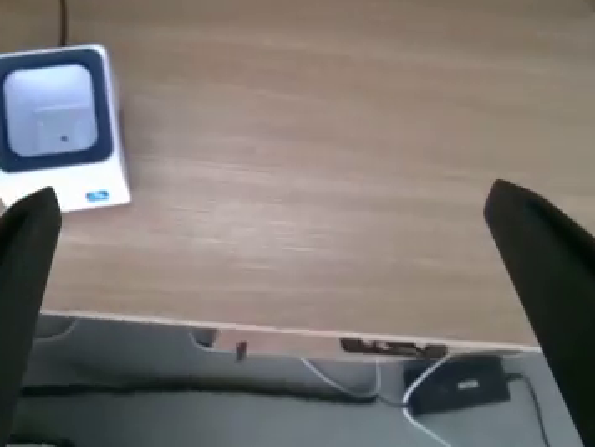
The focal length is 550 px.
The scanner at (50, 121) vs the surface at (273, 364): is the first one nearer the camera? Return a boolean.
True
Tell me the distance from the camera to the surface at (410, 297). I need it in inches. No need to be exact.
Approx. 18 inches.
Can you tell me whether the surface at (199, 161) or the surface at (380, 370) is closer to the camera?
The surface at (199, 161).
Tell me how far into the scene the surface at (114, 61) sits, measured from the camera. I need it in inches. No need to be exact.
Approx. 19 inches.
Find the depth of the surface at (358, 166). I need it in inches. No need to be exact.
Approx. 20 inches.
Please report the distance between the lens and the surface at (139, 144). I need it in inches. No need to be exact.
Approx. 18 inches.
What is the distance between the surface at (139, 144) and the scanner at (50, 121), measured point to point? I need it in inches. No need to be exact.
Approx. 3 inches.
